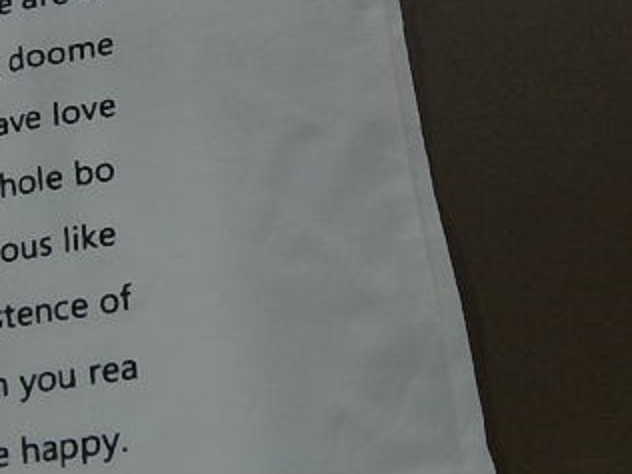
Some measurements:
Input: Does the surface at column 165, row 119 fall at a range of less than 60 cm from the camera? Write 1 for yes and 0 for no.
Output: 1
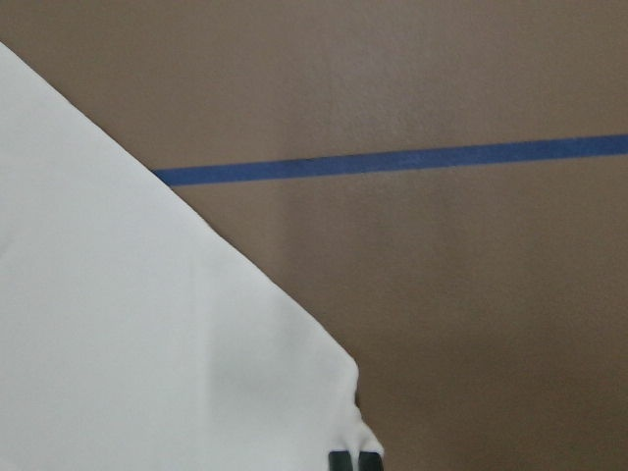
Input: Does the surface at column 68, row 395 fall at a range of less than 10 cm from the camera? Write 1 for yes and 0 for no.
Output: 0
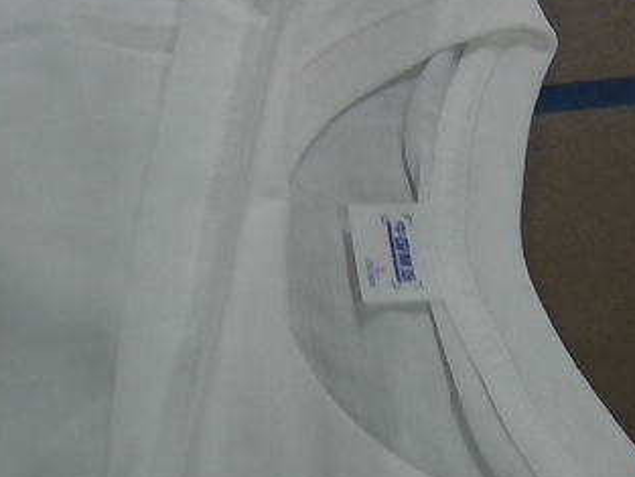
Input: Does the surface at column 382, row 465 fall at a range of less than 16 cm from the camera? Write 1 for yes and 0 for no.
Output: 0
